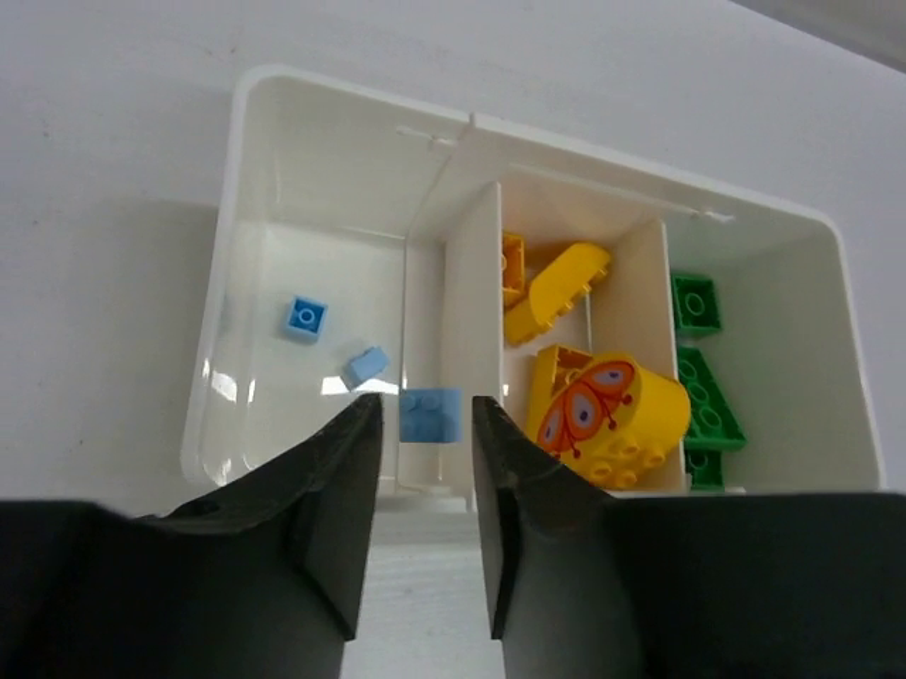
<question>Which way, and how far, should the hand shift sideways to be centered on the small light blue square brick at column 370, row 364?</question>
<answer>Left 3.4 centimeters</answer>
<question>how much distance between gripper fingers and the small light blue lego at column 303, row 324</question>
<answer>12.3 centimeters</answer>
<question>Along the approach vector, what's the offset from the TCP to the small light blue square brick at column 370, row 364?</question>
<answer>7.4 centimeters</answer>
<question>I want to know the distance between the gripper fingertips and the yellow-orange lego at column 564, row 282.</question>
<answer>14.5 centimeters</answer>
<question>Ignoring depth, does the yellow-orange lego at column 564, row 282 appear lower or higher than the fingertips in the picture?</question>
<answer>Higher</answer>
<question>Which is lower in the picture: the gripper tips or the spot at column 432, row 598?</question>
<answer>The spot at column 432, row 598</answer>
